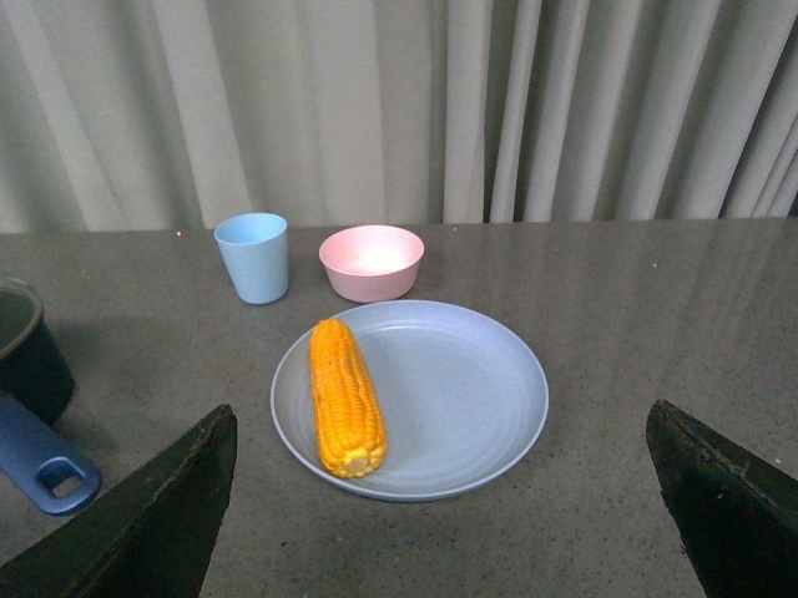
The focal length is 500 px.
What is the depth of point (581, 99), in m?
0.634
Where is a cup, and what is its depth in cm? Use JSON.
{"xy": [267, 229], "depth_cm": 55.2}
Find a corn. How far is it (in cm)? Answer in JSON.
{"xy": [350, 426], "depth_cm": 33.9}
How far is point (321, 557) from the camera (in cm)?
30.7
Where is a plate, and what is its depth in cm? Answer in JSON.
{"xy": [461, 385], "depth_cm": 42.6}
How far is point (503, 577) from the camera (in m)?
0.295
